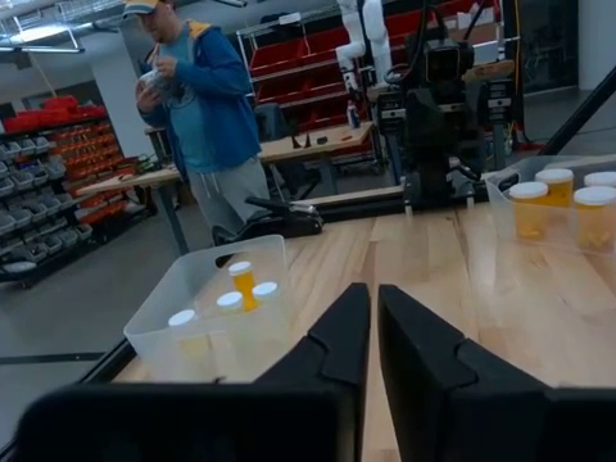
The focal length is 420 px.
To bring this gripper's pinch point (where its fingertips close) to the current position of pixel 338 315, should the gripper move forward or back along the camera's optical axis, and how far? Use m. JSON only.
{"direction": "back", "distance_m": 0.024}

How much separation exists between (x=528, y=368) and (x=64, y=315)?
11.161ft

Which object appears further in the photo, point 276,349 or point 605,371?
point 276,349

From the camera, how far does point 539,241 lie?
1.667ft

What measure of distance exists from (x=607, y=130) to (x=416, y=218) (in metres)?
3.635

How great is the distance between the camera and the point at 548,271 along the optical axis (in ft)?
1.458

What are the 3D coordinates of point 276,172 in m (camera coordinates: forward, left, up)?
(3.644, 0.262, 0.506)

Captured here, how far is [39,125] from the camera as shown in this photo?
171.28 inches

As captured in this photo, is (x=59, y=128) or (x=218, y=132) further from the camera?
(x=59, y=128)

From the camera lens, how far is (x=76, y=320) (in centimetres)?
297.0

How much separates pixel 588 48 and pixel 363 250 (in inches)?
201.10

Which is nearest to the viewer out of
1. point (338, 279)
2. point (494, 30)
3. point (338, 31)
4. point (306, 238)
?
point (338, 279)

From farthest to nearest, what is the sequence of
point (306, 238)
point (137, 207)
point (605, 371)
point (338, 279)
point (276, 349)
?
1. point (137, 207)
2. point (306, 238)
3. point (338, 279)
4. point (276, 349)
5. point (605, 371)

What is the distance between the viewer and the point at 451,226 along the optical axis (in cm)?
62.5

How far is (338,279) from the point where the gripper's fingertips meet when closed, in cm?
44.4

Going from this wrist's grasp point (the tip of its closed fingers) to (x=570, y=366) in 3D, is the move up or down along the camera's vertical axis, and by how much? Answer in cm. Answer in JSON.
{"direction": "down", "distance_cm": 8.7}

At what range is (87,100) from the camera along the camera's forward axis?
202.50 inches

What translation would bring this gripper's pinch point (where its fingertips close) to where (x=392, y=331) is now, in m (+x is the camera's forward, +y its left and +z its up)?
(-0.020, 0.001, -0.002)

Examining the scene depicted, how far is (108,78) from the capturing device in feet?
16.335

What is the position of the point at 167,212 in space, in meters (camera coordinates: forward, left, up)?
(2.929, 0.953, 0.127)

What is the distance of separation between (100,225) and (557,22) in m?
5.487

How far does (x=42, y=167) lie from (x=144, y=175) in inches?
103.58

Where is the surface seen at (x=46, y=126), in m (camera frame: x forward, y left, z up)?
(4.414, 2.631, 1.060)

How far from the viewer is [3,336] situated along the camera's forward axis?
299.9 centimetres

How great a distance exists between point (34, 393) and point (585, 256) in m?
2.602

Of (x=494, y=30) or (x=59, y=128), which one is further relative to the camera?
(x=59, y=128)

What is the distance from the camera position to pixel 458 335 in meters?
0.074
